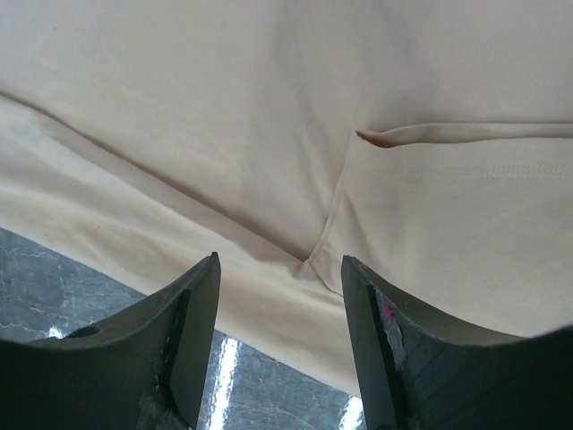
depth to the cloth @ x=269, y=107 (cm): 21.8
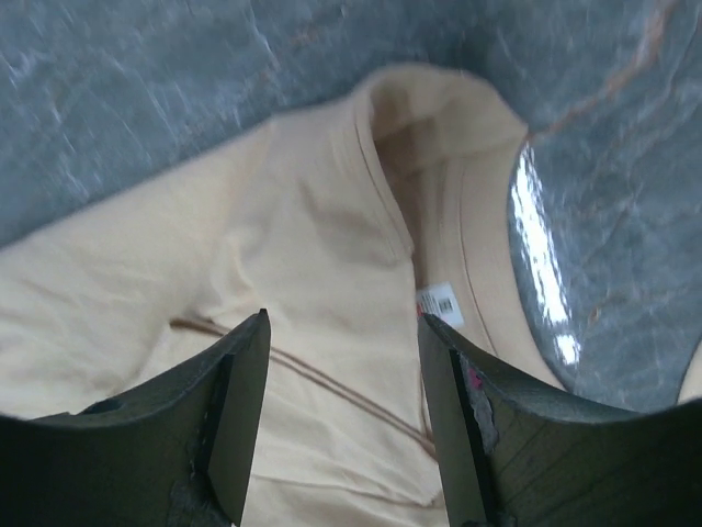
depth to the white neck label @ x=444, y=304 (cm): 22.0
